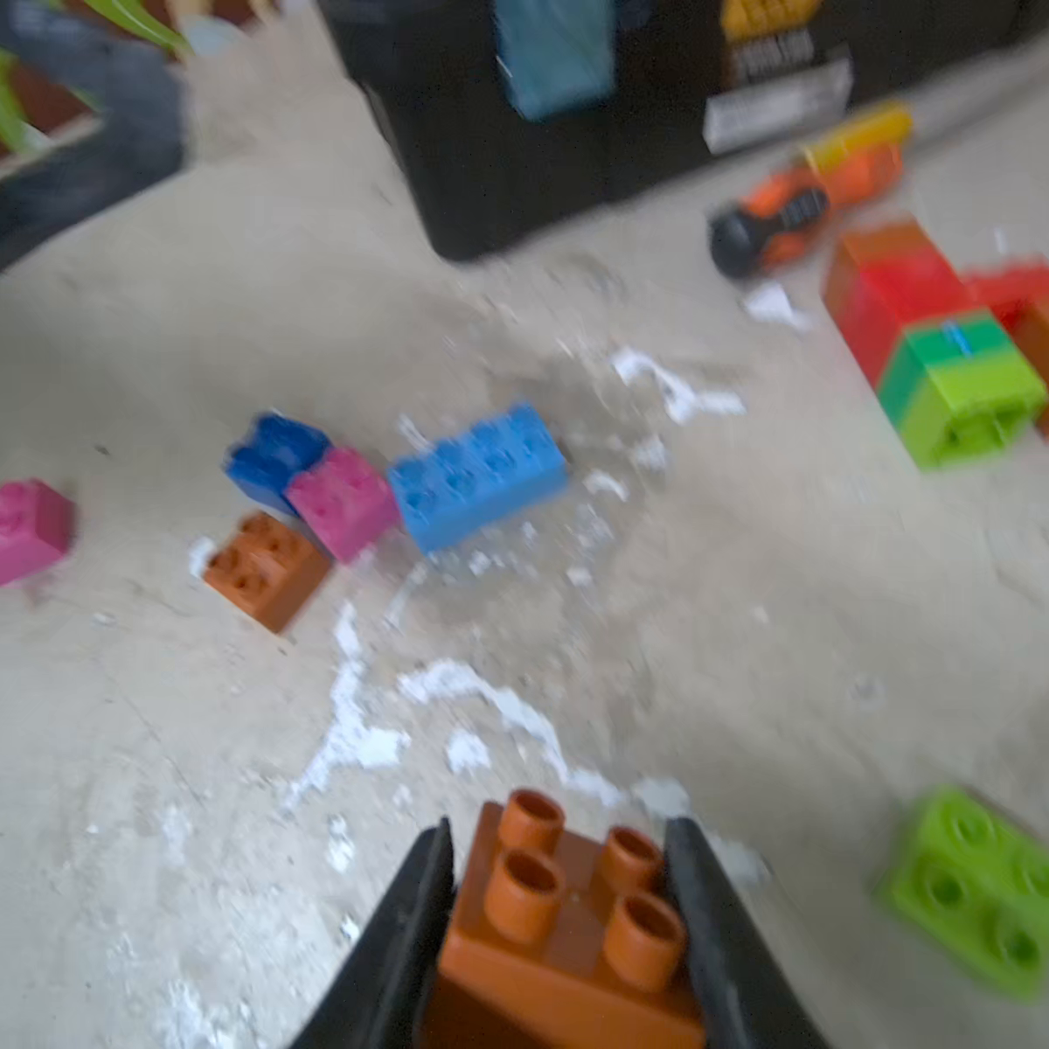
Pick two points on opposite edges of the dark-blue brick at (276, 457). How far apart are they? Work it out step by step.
Real size ≈ 3.6 cm
Endpoints: (255, 501), (295, 420)
Size in pixels = √((295 - 255)² + (501 - 420)²) = 90 px
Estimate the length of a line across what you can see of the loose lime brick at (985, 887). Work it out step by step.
Real size ≈ 3.4 cm
Endpoints: (943, 946), (1026, 831)
Size in pixels = √((1026 - 943)² + (946 - 831)²) = 142 px
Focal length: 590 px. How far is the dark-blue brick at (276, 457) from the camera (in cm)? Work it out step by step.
Depth = focal length · real size / size in pixels = 590 · 3.6 / 90 = 23.6 cm
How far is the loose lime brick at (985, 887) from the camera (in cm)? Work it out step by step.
Depth = focal length · real size / size in pixels = 590 · 3.4 / 142 = 14.1 cm
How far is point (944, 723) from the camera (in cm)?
17.9
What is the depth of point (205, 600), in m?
0.239
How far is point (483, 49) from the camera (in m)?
0.235
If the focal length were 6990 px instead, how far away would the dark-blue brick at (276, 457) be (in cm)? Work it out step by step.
Depth = focal length · real size / size in pixels = 6990 · 3.6 / 90 = 279.6 cm
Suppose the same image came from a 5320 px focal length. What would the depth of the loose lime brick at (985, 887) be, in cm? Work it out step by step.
Depth = focal length · real size / size in pixels = 5320 · 3.4 / 142 = 127.4 cm
